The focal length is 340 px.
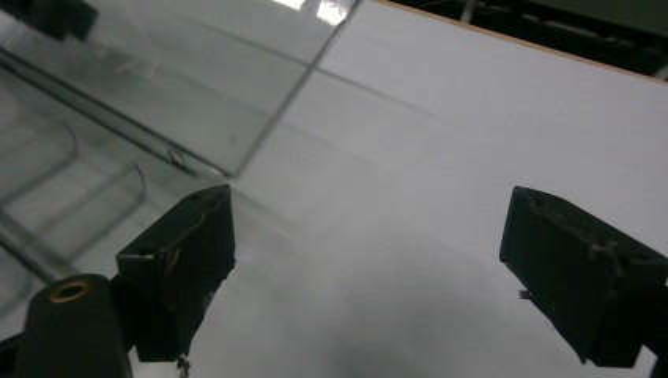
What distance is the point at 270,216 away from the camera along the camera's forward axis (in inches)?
7.44

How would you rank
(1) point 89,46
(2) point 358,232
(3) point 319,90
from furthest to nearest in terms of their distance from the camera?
(1) point 89,46, (3) point 319,90, (2) point 358,232

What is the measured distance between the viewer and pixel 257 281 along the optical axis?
165mm

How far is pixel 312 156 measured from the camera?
22.0 centimetres

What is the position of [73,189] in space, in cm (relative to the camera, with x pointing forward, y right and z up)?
(19.1, -14.6, -0.1)

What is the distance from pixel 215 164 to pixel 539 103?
0.25 m

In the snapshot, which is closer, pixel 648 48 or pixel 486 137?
pixel 486 137

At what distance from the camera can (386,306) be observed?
0.16 metres

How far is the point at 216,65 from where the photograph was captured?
0.28 metres

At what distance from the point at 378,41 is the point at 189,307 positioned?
0.30 metres

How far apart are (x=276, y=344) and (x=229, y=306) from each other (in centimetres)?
2.8

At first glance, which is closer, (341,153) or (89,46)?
(341,153)

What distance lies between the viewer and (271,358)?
0.14 meters

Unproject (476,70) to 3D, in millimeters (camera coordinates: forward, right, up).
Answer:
(297, 125, 103)

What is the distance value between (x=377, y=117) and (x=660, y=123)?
0.729 ft

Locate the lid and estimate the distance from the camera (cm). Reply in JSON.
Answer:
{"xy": [196, 71], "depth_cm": 27.3}

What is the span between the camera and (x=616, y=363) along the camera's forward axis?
6.7 centimetres

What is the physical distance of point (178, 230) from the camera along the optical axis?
70mm
